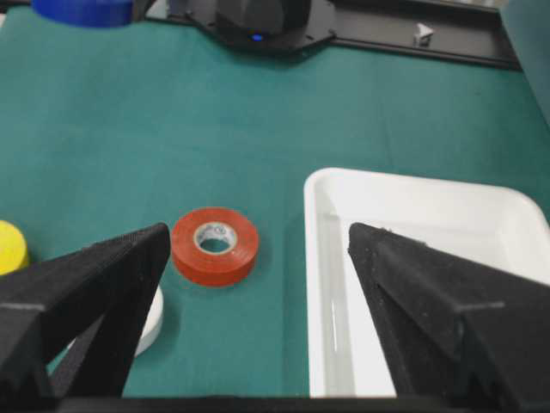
How long would a straight line from the spot at pixel (280, 117) to the red roll seen at (215, 244) be?
(a) 307mm
(b) 204mm
Answer: (b)
How long would a straight line from the spot at pixel (80, 345) to the spot at pixel (165, 216) be?
(a) 675mm
(b) 209mm
(c) 376mm
(d) 116mm
Answer: (c)
So how far away from us is the red roll seen at (215, 244) in this picture?
(a) 891mm
(b) 478mm
Answer: (b)
Along the viewing direction, how far away is the spot at pixel (80, 345)?
(a) 123mm
(b) 176mm
Answer: (a)
